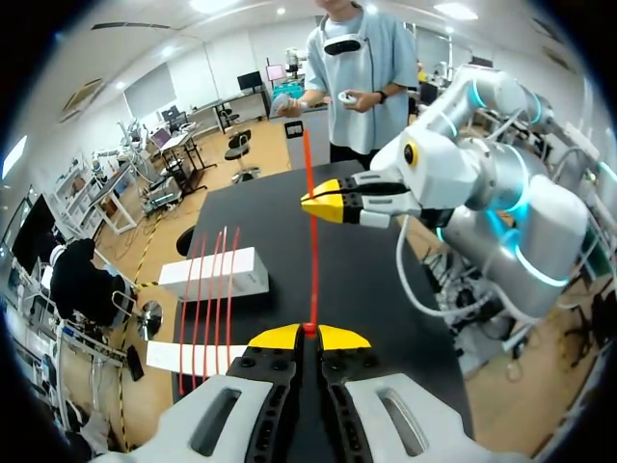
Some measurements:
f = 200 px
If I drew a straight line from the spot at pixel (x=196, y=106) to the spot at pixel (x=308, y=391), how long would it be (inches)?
around 230.7 inches

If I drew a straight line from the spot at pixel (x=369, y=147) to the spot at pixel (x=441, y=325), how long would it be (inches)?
around 28.9 inches

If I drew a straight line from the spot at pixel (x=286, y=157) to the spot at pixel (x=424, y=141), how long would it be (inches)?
around 108.4 inches

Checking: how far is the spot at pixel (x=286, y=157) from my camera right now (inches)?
around 104.9 inches

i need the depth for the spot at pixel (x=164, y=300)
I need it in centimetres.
around 138.6 centimetres

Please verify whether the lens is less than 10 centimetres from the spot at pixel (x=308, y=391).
no

